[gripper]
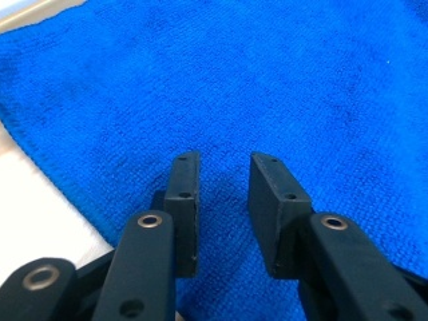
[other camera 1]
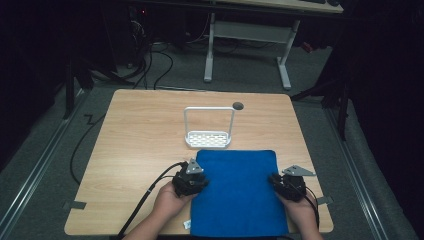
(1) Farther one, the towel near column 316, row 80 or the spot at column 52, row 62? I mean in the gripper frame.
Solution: The towel near column 316, row 80
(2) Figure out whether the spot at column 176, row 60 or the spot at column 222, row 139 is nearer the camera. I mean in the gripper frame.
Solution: The spot at column 222, row 139
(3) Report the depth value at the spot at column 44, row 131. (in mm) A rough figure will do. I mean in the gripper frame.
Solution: 107 mm
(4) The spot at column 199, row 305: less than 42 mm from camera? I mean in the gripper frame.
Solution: No
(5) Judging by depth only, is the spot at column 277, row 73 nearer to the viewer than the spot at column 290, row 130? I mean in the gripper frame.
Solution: No
